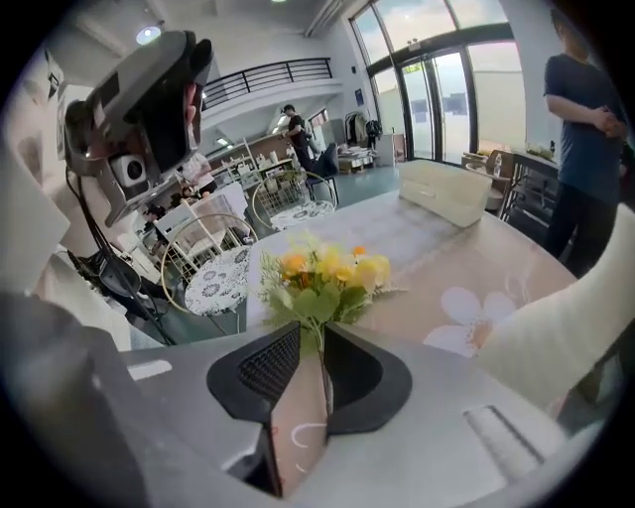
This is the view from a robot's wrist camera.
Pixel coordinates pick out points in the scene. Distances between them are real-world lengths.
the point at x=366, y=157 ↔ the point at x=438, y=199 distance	3.70 meters.
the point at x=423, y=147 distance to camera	2.51 meters.
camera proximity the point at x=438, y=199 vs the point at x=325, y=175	The point at x=438, y=199.
